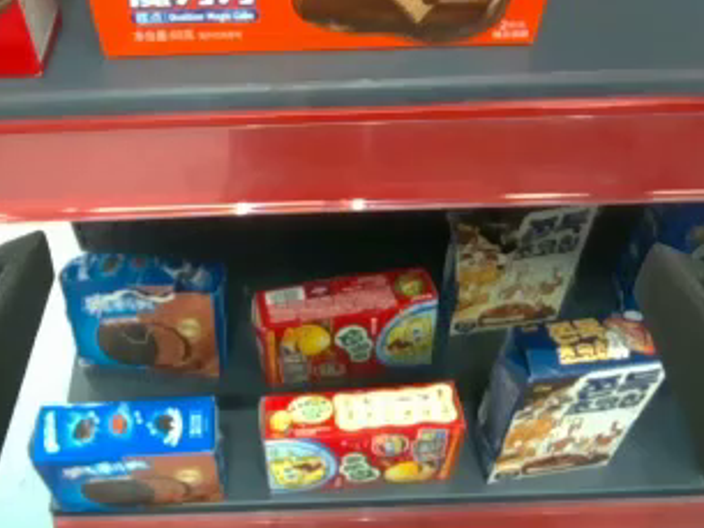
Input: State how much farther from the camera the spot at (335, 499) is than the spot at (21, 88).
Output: 11.2 in.
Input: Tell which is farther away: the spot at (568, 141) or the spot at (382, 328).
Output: The spot at (382, 328).
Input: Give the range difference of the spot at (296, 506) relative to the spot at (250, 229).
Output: -3.6 in.
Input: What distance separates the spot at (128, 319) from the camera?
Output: 23.0 in.
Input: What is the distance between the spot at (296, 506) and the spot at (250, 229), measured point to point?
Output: 9.3 in.
